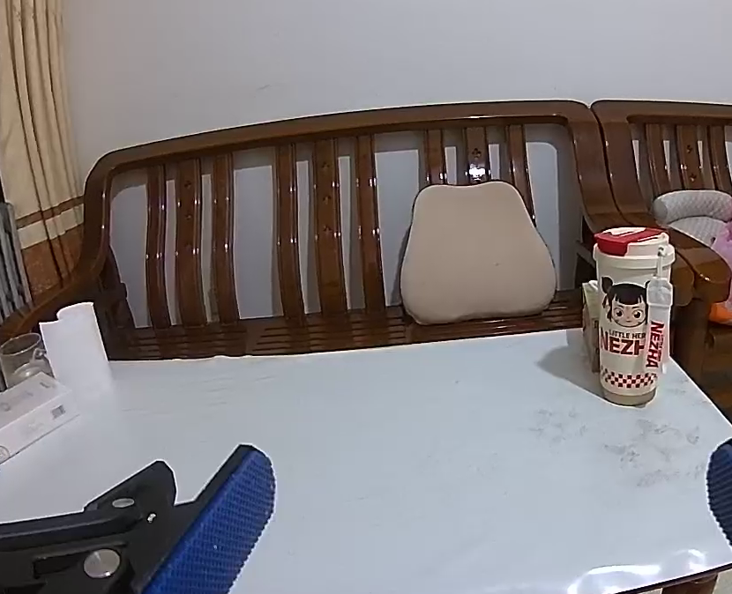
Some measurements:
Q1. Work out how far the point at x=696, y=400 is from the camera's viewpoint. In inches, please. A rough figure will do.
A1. 21

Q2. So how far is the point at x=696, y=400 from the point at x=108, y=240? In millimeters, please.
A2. 1714

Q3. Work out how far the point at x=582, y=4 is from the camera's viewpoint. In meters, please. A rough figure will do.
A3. 1.45

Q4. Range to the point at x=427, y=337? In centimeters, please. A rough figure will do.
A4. 141

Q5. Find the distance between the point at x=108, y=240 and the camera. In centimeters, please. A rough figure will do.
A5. 167

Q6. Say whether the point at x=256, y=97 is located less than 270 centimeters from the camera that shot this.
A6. yes

